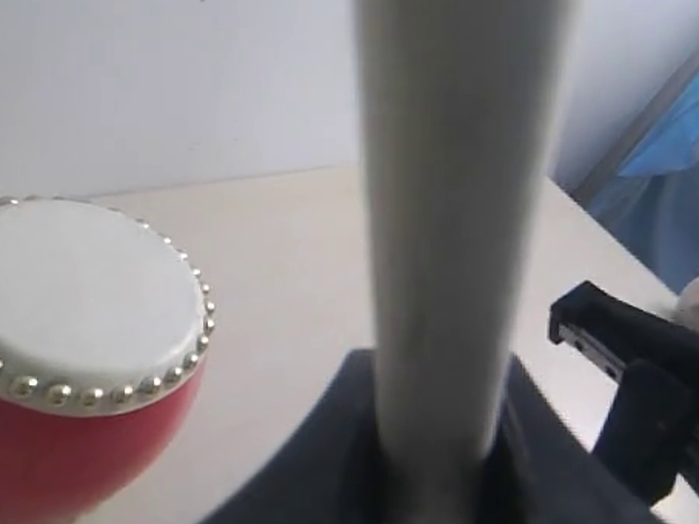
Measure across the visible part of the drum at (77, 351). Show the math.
True size: about 14.3 cm
Edge pixels: (77, 202), (77, 515)
Size in pixels = 515 - 202 = 313 px
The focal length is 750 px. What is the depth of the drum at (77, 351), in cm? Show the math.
Distance = focal length * true size / size in pixels = 750 * 14.3 / 313 = 34.3 cm
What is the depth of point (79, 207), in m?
0.372
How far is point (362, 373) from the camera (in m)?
0.104
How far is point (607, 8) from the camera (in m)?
1.009
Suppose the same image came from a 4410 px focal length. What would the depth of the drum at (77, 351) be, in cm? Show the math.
Distance = focal length * true size / size in pixels = 4410 * 14.3 / 313 = 201.5 cm
